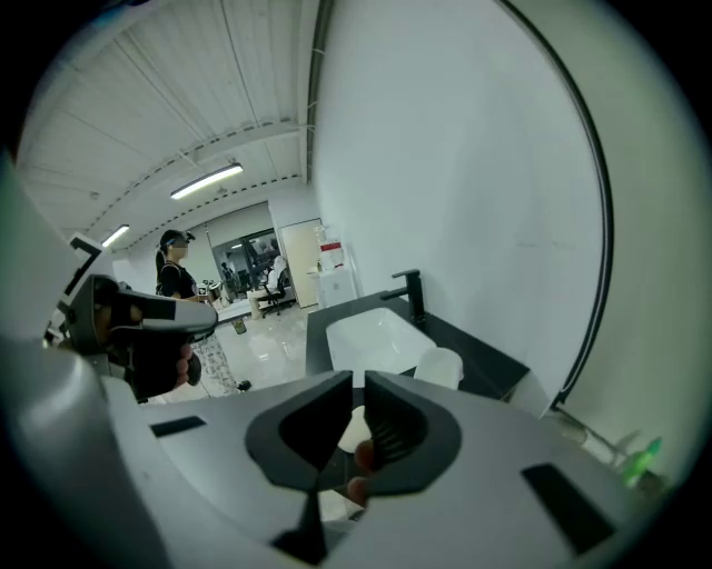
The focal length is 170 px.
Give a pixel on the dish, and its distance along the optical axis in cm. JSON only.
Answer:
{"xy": [436, 368], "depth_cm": 27.6}

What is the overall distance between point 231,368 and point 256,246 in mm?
2689

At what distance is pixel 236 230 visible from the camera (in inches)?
128.46

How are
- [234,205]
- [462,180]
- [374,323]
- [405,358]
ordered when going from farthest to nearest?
[234,205], [374,323], [405,358], [462,180]

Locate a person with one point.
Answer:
[178, 278]

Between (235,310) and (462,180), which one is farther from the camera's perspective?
(235,310)

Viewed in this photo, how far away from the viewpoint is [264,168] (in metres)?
2.481

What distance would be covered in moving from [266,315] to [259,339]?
3.609ft

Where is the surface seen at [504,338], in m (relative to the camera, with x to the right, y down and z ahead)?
(0.344, 0.122, 0.310)

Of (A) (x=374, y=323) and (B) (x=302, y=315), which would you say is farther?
(B) (x=302, y=315)

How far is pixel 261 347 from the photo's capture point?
86.50 inches

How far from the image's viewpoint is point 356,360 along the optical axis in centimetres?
62.3

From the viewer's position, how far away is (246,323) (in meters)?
3.194

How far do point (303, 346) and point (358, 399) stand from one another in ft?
6.383

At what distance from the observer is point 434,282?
1.735ft

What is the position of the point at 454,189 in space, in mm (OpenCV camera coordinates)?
(235, -235, 342)

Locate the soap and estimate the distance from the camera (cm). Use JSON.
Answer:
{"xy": [352, 429], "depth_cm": 23.2}

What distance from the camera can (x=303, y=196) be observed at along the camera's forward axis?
10.866 ft

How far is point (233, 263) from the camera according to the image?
11.261 feet

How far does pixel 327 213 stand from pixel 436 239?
211.8 centimetres
